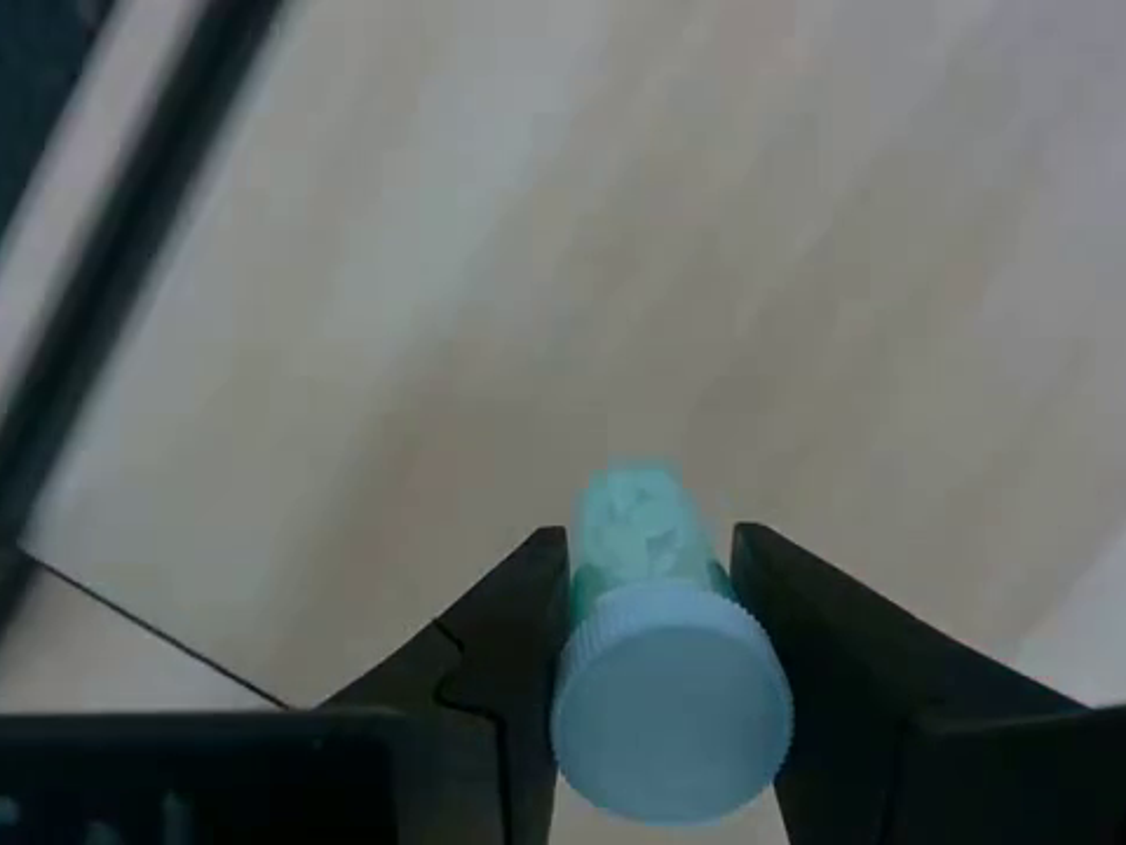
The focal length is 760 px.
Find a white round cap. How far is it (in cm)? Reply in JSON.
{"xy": [655, 646], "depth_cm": 7.5}
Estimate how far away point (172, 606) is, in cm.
19.4
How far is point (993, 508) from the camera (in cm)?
17.2
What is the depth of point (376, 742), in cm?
3.5
